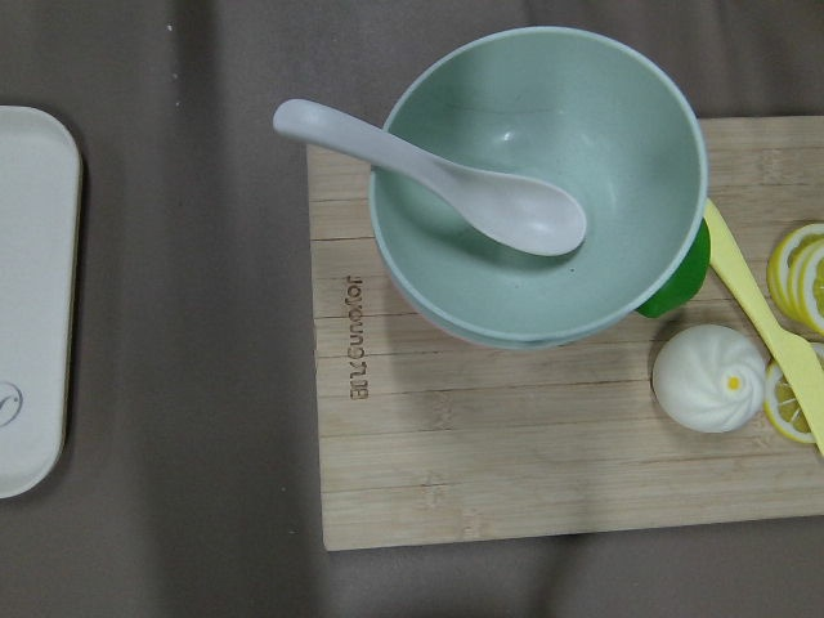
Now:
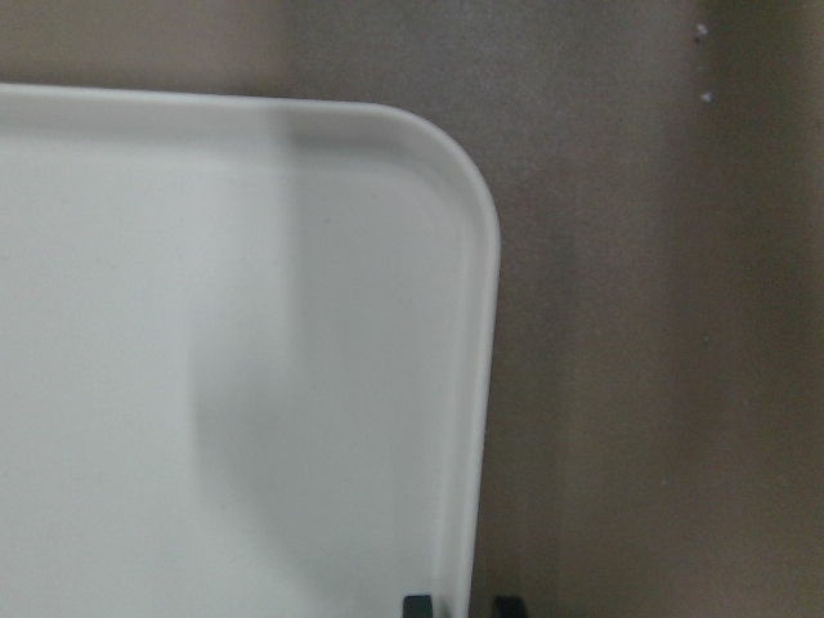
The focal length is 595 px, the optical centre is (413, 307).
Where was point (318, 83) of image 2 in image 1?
[9, 97]
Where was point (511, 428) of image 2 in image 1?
[98, 243]
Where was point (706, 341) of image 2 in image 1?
[179, 202]
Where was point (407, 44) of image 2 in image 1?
[49, 80]
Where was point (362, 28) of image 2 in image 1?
[29, 73]
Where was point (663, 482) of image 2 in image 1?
[163, 262]
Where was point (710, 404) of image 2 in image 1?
[181, 228]
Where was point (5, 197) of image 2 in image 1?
out of view
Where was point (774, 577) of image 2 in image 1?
[210, 298]
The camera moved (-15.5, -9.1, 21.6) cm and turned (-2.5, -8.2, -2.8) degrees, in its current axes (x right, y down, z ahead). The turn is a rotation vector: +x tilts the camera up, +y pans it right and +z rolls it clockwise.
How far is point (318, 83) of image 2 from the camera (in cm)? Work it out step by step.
Match in image 1: (9, 97)
Lens distortion: small
Corrected for the turn = (9, 97) rotated by (2.5, 8.2, 2.8) degrees = (128, 69)
Parallax in x = 128 - 318 = -190 px
Pixels from centre = 128 - 413 = -285 px
Depth = (focal length * move right - pixels from centre * move ahead) / parallax = (595 * (-15.5) - (-285) * 21.6) / (-190) = (-9222.5 - (-6156)) / (-190) = -3066.5 / (-190) = 16.1 cm
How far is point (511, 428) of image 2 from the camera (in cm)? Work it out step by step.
Match in image 1: (98, 243)
Lens distortion: small
Corrected for the turn = (98, 243) rotated by (2.5, 8.2, 2.8) degrees = (202, 209)
Parallax in x = 202 - 511 = -309 px
Pixels from centre = 202 - 413 = -211 px
Depth = (focal length * move right - pixels from centre * move ahead) / parallax = (595 * (-15.5) - (-211) * 21.6) / (-309) = (-9222.5 - (-4557.6)) / (-309) = -4664.9 / (-309) = 15.1 cm
